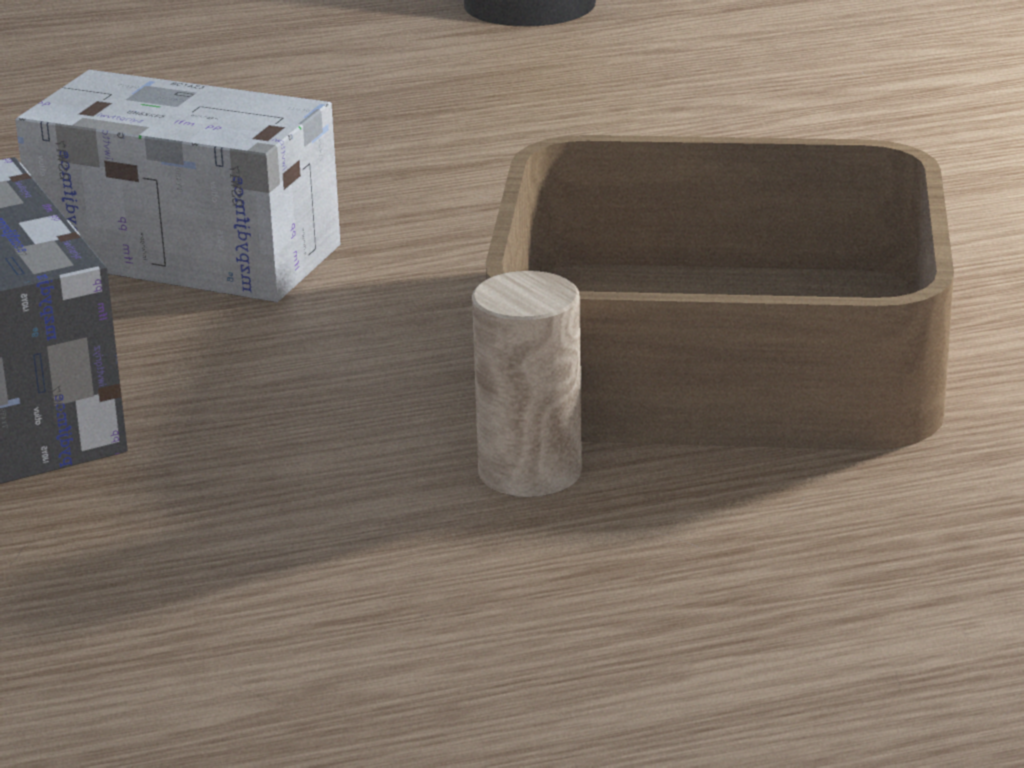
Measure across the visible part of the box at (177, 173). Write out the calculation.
Physical size ≈ 9.3 cm
Edge pixels: (163, 282), (190, 83)
Apparent size = √((190 - 163)² + (282 - 83)²) = 201 px
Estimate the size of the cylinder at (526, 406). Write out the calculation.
Physical size ≈ 8.5 cm
Edge pixels: (525, 271), (528, 496)
Apparent size = √((528 - 525)² + (496 - 271)²) = 225 px
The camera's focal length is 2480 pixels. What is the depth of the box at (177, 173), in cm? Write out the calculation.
Distance from the camera = focal length · physical size / apparent size = 2480 · 9.3 / 201 = 114.7 cm
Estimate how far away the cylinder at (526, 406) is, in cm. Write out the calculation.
Distance from the camera = focal length · physical size / apparent size = 2480 · 8.5 / 225 = 93.7 cm
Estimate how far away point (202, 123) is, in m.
1.088
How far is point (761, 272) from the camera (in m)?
1.098
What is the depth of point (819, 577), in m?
0.885
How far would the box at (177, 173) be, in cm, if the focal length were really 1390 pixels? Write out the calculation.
Distance from the camera = focal length · physical size / apparent size = 1390 · 9.3 / 201 = 64.3 cm
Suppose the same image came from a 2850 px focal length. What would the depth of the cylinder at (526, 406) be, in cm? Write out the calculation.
Distance from the camera = focal length · physical size / apparent size = 2850 · 8.5 / 225 = 107.7 cm
